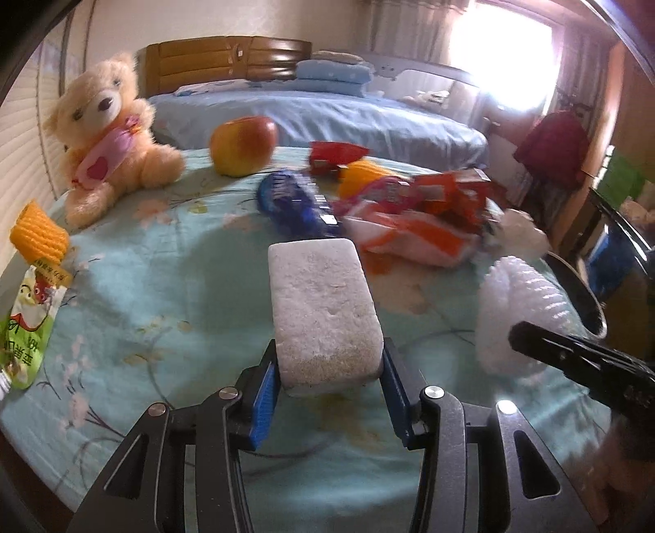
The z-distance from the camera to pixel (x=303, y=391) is 8.6 centimetres.
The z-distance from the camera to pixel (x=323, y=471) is 8.7 centimetres.
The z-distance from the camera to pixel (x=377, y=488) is 8.3 centimetres.
